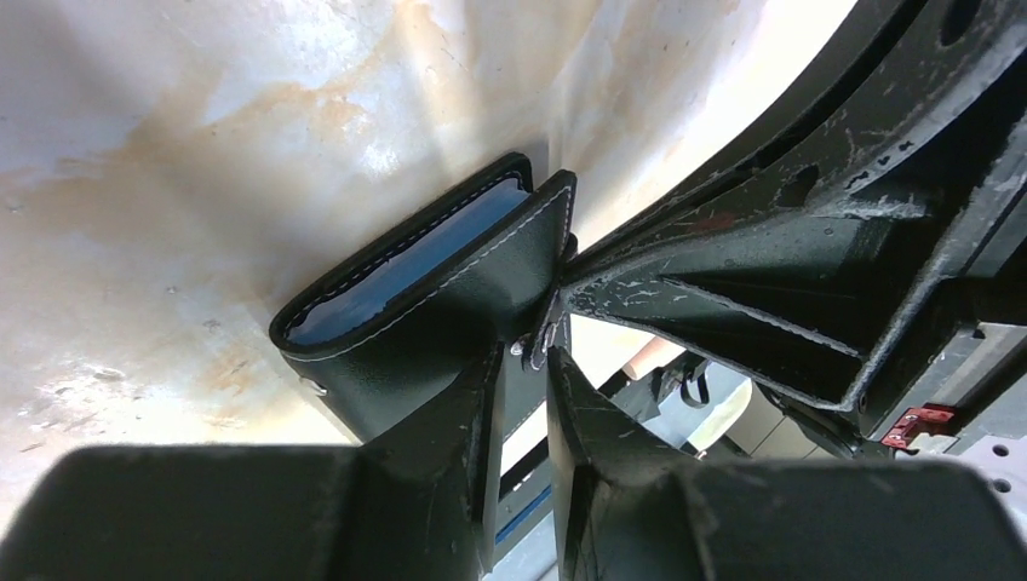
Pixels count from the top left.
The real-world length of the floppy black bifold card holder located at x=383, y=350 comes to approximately 74 mm.
